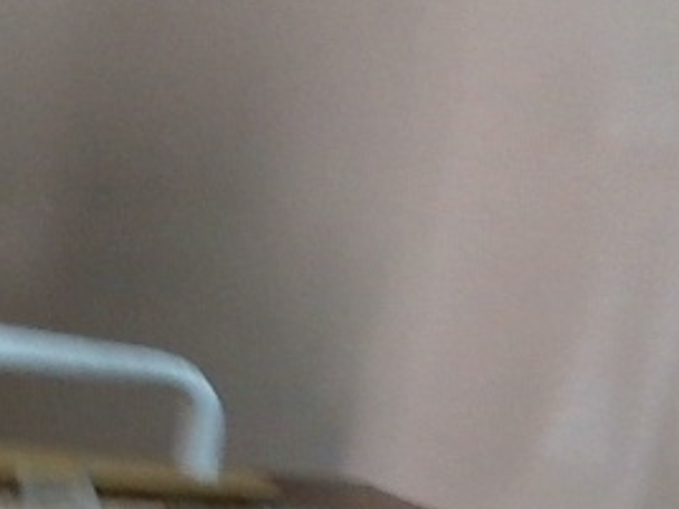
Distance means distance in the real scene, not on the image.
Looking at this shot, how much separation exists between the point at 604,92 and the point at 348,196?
6.42 inches

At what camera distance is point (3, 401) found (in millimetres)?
383

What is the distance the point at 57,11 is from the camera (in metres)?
0.386

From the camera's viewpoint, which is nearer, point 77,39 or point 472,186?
point 77,39

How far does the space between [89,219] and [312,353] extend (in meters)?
0.121

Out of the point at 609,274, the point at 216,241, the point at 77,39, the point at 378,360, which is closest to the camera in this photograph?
the point at 77,39

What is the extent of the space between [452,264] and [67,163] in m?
0.195

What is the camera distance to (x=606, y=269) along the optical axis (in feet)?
1.759

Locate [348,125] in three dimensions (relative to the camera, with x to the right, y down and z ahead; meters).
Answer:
(0.003, -0.059, 0.454)

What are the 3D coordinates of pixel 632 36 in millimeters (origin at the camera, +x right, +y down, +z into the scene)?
(154, -115, 536)

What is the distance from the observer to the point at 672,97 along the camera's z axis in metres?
0.554

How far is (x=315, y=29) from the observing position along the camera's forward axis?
443mm

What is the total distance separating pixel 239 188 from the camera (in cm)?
42.9

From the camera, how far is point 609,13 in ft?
1.730

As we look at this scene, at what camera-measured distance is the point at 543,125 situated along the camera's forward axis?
510 mm

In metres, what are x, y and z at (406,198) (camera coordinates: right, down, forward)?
(0.031, -0.026, 0.472)

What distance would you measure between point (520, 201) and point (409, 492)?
15.6cm

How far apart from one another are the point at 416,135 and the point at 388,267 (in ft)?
0.210

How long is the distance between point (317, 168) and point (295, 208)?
0.85 inches

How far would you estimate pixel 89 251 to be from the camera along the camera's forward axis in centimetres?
39.8

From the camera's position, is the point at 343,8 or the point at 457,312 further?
the point at 457,312

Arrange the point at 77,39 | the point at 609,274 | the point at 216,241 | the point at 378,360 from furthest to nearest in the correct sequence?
1. the point at 609,274
2. the point at 378,360
3. the point at 216,241
4. the point at 77,39

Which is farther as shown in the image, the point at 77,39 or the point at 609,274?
the point at 609,274
